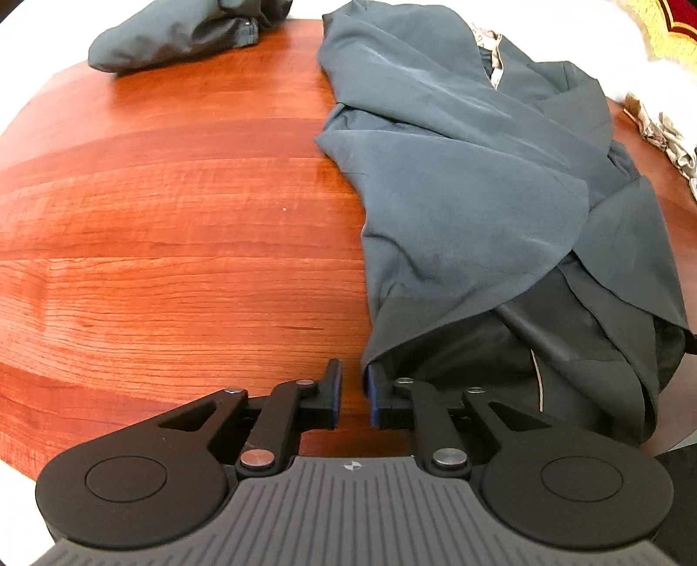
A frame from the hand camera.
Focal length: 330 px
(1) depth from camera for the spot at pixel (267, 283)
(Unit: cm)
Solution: Roughly 21.0 cm.
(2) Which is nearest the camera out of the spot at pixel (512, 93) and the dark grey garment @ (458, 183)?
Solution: The dark grey garment @ (458, 183).
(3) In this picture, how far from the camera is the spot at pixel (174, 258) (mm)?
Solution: Roughly 210 mm.
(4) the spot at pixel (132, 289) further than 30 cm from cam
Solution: No.
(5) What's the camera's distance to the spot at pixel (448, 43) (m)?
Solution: Roughly 0.321 m.
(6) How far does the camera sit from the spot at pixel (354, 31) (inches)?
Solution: Roughly 11.6 in.
